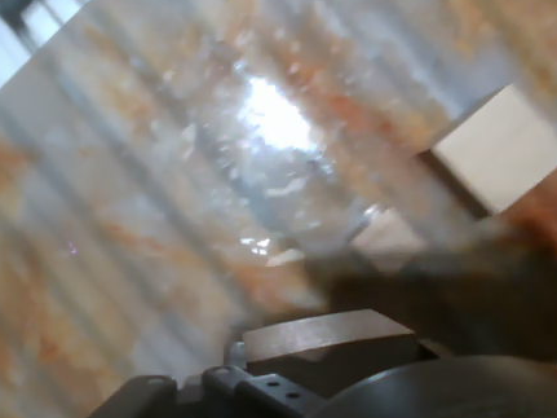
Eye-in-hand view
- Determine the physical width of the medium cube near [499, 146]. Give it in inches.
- About 2.0 inches.
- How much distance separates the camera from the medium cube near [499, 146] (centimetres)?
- About 30.4 centimetres.
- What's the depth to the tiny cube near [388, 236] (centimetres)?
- About 32.7 centimetres.
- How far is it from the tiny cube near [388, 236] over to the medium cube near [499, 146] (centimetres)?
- About 7.3 centimetres.
